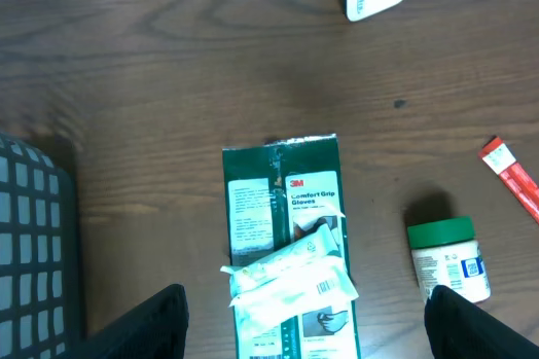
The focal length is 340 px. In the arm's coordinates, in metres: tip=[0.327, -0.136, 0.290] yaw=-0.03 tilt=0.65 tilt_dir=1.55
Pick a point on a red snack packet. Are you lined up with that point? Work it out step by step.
Red snack packet: pixel (497, 154)
Spot straight below the gripper: (304, 266)
Offset right in the image ≈ 0.227 m
Offset up in the image ≈ 0.129 m
Image right, in the arm's axes = (cos(yaw), sin(yaw)) = (cos(-0.03), sin(-0.03)) = (1.000, -0.030)
Image up, in the arm's axes = (-sin(yaw), cos(yaw)) = (0.030, 1.000)
Move = offset right × image right + offset up × image up = 0.227 × (1.000, -0.030) + 0.129 × (0.030, 1.000) = (0.231, 0.122) m
Goal = tip + move = (0.327, -0.136) + (0.231, 0.122) = (0.558, -0.014) m
Length of the move = √(0.231² + 0.122²) = 0.261 m
Lined up (within 0.02 m)? 0.261 ≥ 0.02, so no
